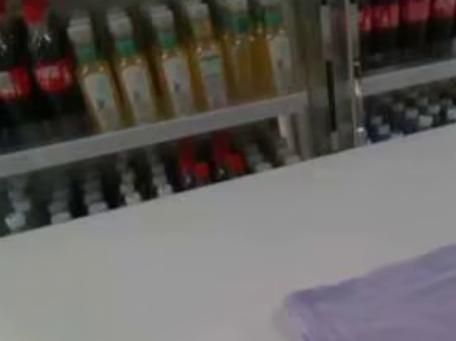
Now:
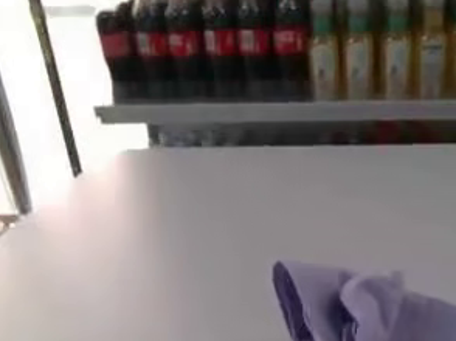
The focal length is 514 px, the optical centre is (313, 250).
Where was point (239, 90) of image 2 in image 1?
[9, 138]
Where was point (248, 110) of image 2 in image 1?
[28, 158]
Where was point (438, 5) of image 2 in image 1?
[203, 16]
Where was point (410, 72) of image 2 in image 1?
[193, 85]
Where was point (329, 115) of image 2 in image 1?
[123, 143]
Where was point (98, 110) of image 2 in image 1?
out of view
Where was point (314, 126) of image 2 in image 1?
[106, 154]
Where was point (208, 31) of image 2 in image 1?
out of view
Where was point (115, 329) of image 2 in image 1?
out of view
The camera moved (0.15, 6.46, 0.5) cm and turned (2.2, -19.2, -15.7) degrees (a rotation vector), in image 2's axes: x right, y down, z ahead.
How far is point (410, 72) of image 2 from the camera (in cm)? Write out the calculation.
Match in image 1: (193, 85)
Lens distortion: small
Without the rotation = (193, 85) rotated by (-2.2, 19.2, 15.7) degrees = (411, 105)
Parallax in y = 105 - 72 = 33 px
Pixels from centre = 105 - 250 = -145 px
Depth = (focal length * move down - pixels from centre * move ahead) / parallax = (514 * 6.46 - (-145) * 0.5) / 33 = (3320.44 - (-72.5)) / 33 = 3392.94 / 33 = 102.8 cm
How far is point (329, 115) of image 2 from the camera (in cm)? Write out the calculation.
Match in image 1: (123, 143)
Lens distortion: small
Without the rotation = (123, 143) rotated by (-2.2, 19.2, 15.7) degrees = (333, 147)
Parallax in y = 147 - 115 = 32 px
Pixels from centre = 147 - 250 = -103 px
Depth = (focal length * move down - pixels from centre * move ahead) / parallax = (514 * 6.46 - (-103) * 0.5) / 32 = (3320.44 - (-51.5)) / 32 = 3371.94 / 32 = 105.4 cm
